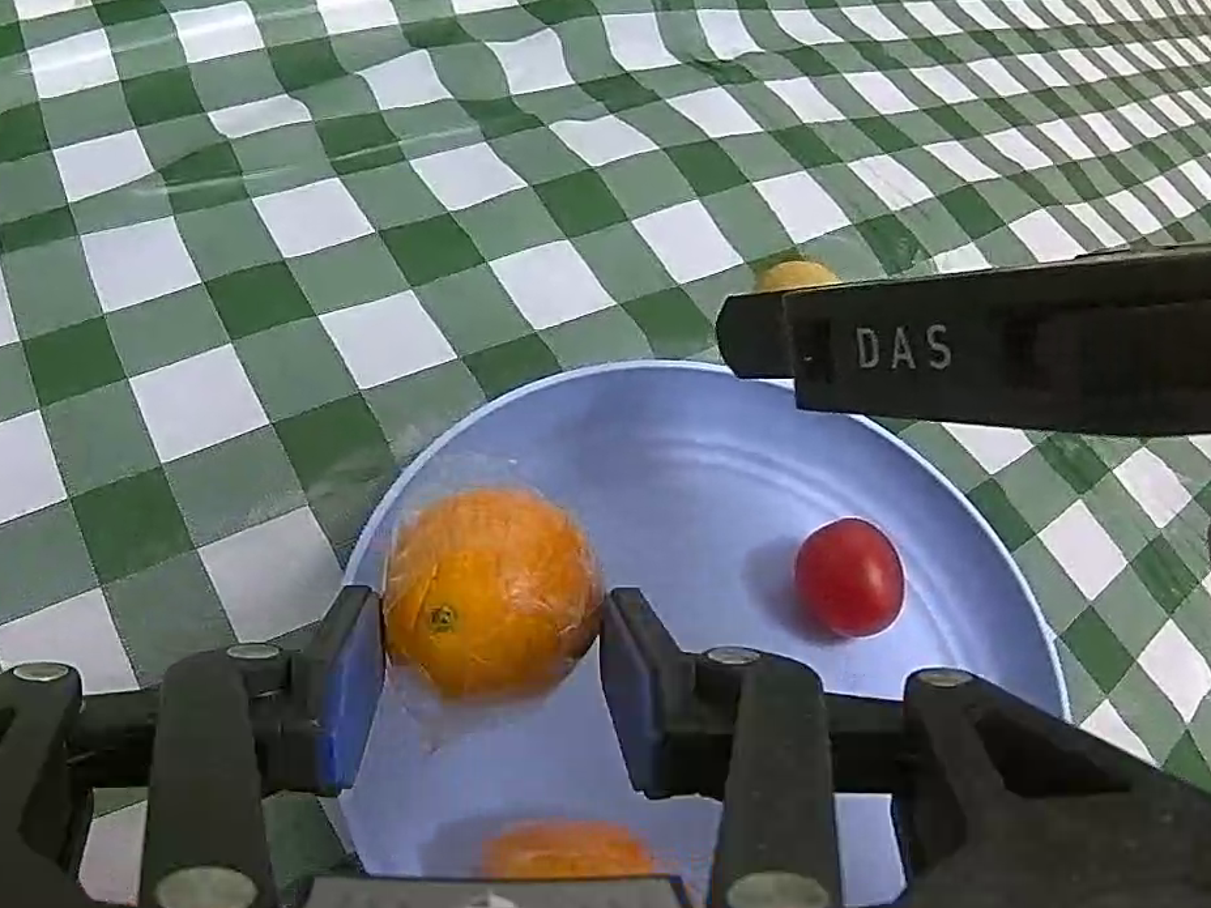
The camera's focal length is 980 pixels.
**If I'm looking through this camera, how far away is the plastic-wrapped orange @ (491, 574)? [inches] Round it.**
5 inches

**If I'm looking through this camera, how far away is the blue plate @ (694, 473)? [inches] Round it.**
11 inches

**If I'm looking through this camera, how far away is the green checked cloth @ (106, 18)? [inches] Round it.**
14 inches

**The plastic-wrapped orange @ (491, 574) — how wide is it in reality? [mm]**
31 millimeters

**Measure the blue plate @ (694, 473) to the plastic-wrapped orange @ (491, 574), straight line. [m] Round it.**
0.15 meters

